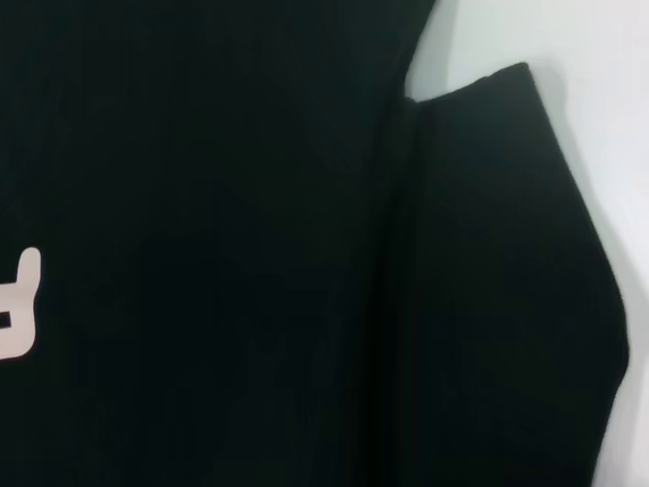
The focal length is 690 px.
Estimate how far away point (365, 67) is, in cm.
25.4
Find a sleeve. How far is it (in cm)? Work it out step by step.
Location: (502, 291)
Endpoints: (394, 280), (615, 280)
Apparent size = 615 - 394 = 221 px
Actual size: about 6.4 cm
Depth = focal length * actual size / apparent size = 690 * 6.4 / 221 = 20.0 cm
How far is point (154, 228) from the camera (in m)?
0.275
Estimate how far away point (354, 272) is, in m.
0.232
